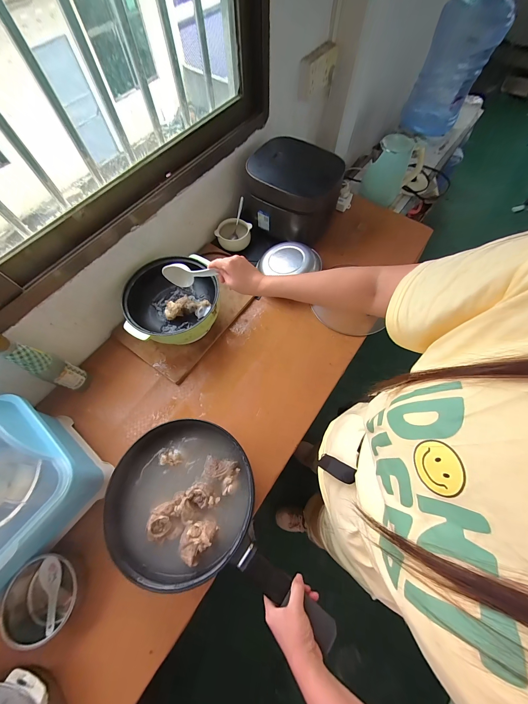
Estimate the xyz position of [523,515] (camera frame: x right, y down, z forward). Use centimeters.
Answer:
(15.1, 9.5, 15.0)

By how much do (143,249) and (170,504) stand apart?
611 mm

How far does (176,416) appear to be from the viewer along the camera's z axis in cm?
65.1

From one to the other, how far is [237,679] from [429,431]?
169.6 centimetres

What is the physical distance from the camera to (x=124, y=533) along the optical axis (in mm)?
479

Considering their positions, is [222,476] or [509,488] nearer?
[509,488]

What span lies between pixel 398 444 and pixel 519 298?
0.469 feet

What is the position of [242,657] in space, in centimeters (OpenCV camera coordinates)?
(-10.0, 143.1, 120.6)

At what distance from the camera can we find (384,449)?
24.5cm

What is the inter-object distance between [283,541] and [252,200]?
4.894 ft

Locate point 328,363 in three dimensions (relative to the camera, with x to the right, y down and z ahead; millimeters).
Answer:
(177, 33, 711)

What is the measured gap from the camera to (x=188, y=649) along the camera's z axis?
115.4cm

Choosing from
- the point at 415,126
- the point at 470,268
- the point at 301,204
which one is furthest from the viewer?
the point at 415,126

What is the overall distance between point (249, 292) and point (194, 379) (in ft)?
0.999

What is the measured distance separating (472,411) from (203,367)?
0.608 meters

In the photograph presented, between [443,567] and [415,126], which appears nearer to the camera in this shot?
[443,567]

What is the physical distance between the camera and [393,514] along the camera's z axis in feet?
0.727

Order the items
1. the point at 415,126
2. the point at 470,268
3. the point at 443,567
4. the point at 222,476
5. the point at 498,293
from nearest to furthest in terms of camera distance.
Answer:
the point at 443,567
the point at 498,293
the point at 470,268
the point at 222,476
the point at 415,126

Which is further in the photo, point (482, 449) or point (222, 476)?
point (222, 476)

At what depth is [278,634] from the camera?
0.384 metres

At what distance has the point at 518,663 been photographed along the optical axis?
0.137 meters

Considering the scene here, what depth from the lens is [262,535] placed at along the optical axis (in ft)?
4.144

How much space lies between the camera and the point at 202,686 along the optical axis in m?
1.088
